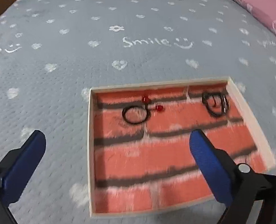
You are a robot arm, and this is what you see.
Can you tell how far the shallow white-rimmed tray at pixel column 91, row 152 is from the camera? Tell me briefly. Around 10.9 inches.
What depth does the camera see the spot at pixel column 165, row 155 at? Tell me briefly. It's 11.8 inches away.
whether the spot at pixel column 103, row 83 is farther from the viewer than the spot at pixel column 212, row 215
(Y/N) Y
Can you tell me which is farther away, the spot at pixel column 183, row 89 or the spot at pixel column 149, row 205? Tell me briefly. The spot at pixel column 183, row 89 is the more distant one.
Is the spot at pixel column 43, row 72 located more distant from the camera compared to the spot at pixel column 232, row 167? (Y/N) Y
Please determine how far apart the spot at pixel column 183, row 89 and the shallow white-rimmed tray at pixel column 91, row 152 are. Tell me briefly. Close to 9.2 inches.
